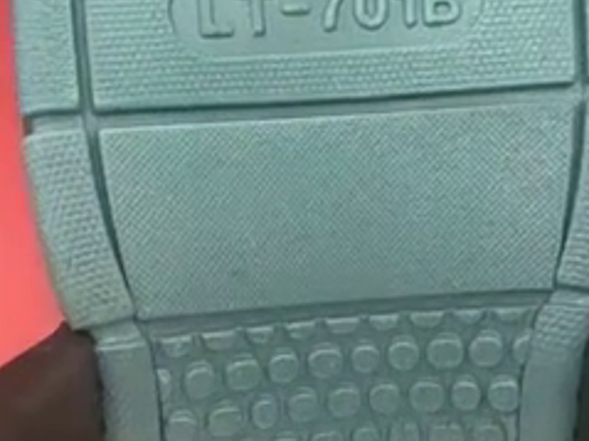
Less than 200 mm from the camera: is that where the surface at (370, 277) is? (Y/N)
Y
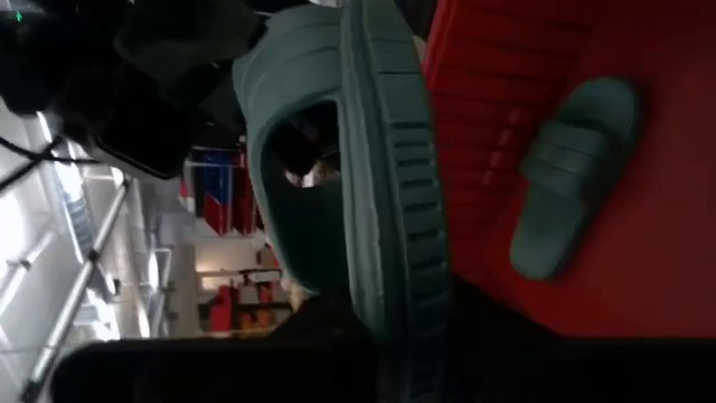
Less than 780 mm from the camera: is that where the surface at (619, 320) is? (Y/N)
Y
